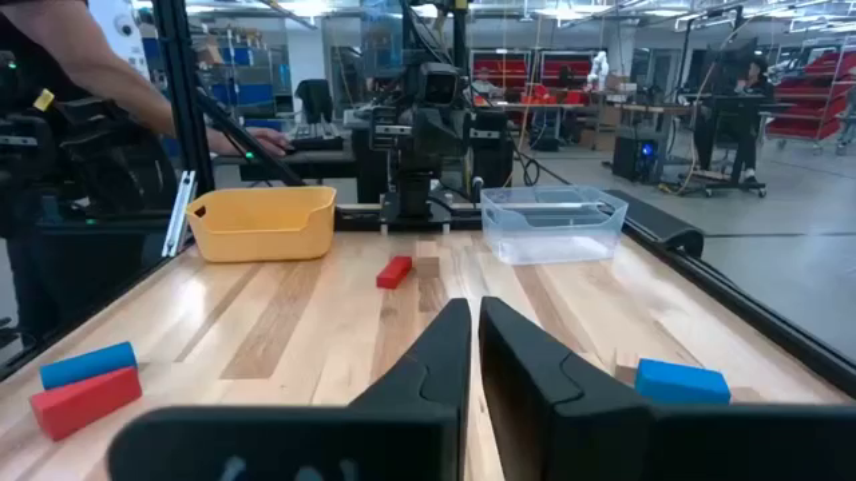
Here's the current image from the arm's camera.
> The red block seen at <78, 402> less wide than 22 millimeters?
no
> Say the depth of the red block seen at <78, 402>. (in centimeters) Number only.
32.1
